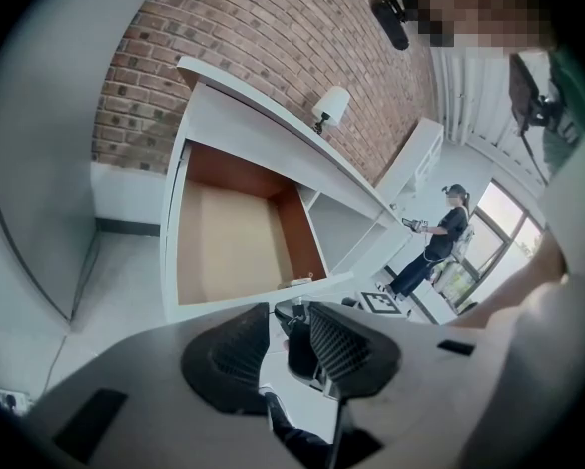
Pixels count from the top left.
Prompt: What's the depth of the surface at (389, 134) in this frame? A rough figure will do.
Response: 114 cm.

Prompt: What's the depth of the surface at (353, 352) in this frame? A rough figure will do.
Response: 7 cm.

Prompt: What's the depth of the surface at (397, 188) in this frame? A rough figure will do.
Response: 136 cm.

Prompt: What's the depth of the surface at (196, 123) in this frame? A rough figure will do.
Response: 16 cm.

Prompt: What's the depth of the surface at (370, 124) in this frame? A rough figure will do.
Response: 96 cm.

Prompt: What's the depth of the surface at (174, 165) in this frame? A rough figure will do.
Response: 18 cm.

